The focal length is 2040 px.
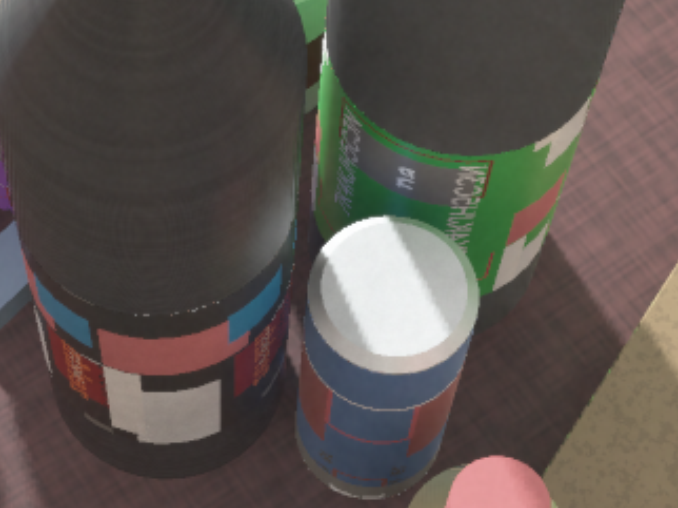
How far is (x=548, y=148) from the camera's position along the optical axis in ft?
2.11

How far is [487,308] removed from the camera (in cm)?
75.2

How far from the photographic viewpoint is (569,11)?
56.1 centimetres

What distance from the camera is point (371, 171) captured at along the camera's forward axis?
660mm

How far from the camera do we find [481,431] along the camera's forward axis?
75.7 centimetres

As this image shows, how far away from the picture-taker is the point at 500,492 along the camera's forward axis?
61.2 cm

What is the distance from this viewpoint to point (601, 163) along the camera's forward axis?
2.643 feet

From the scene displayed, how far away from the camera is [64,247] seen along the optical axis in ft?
1.88

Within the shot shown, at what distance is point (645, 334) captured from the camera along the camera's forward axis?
747 millimetres
